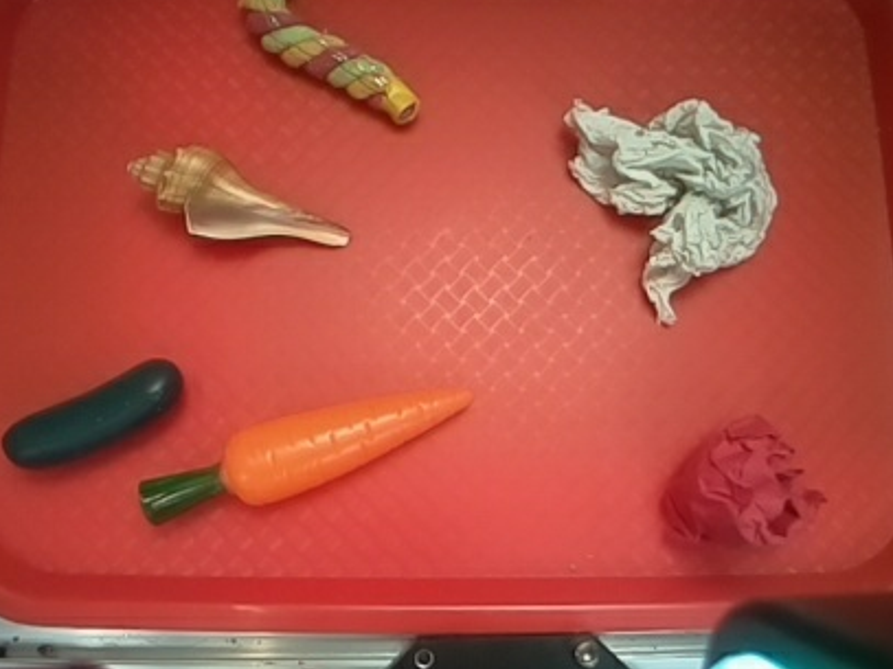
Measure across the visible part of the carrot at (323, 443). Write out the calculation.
Real size ≈ 12.7 cm
Opposite edges: (143, 504), (470, 395)
Apparent size = sqrt((470 - 143)^2 + (504 - 395)^2) = 345 px
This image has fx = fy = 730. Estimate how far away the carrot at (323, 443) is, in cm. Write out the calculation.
Distance from the camera = focal length * real size / apparent size = 730 * 12.7 / 345 = 26.9 cm
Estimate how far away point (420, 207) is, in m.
0.289
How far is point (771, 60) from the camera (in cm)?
29.4
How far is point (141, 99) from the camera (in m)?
0.291
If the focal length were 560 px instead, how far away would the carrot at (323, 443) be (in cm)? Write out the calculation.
Distance from the camera = focal length * real size / apparent size = 560 * 12.7 / 345 = 20.6 cm
